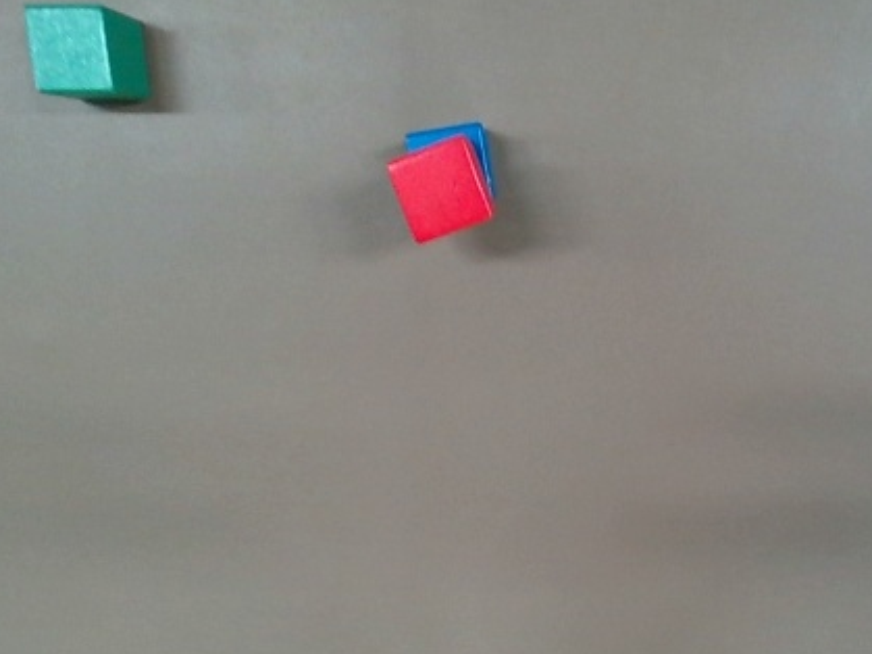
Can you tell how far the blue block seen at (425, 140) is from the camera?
Its depth is about 50.9 centimetres.

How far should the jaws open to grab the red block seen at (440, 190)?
Looks like 5.0 centimetres.

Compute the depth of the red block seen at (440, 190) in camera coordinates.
The camera is 46.7 centimetres from the red block seen at (440, 190).

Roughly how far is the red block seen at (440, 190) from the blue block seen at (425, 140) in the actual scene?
My estimate is 6.3 centimetres.

